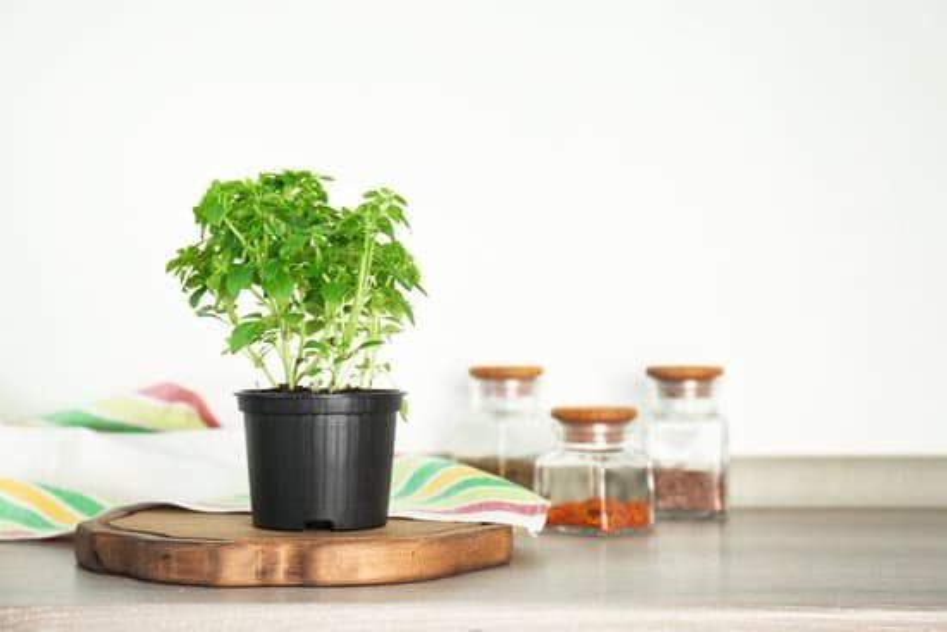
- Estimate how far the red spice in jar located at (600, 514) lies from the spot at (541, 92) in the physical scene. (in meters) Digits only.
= 0.44
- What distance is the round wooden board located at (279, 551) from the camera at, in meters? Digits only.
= 1.36
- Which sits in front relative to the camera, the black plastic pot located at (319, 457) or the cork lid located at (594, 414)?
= black plastic pot
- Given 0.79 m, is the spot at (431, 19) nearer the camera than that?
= No
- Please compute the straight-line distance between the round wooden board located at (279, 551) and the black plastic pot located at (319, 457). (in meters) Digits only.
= 0.09
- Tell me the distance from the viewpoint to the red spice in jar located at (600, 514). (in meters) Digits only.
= 1.65
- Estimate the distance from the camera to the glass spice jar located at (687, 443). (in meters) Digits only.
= 1.80
